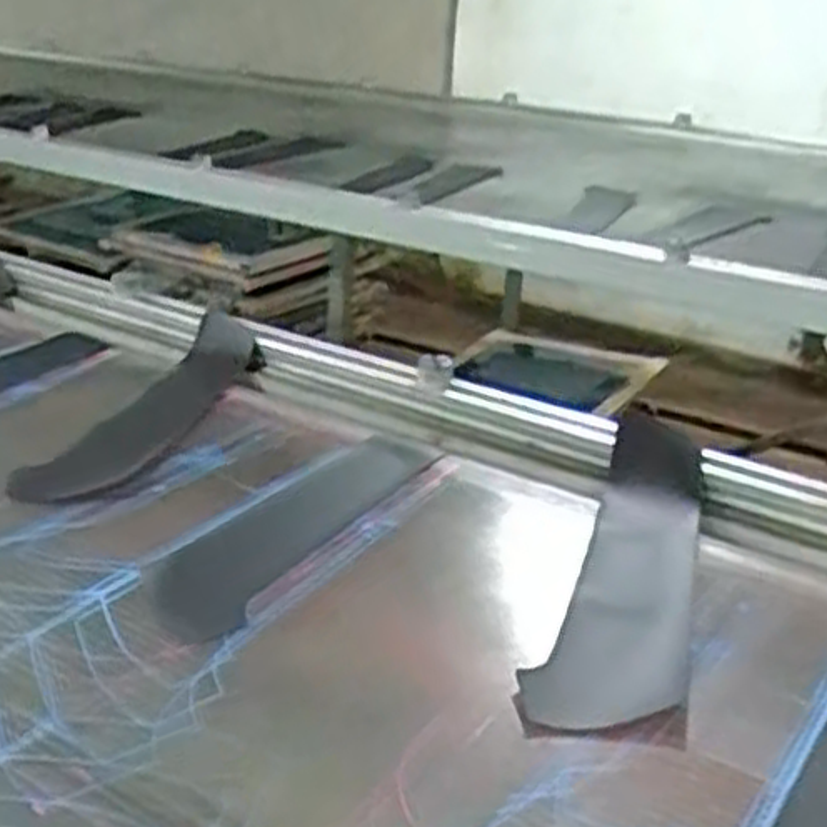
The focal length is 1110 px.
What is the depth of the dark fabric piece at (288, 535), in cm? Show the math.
Edge pixels: (166, 624), (381, 440)
Actual span ≈ 26.3 cm
Span in the image = sqrt((381 - 166)^2 + (624 - 440)^2) = 283 px
Depth = focal length * actual span / span in the image = 1110 * 26.3 / 283 = 103.2 cm
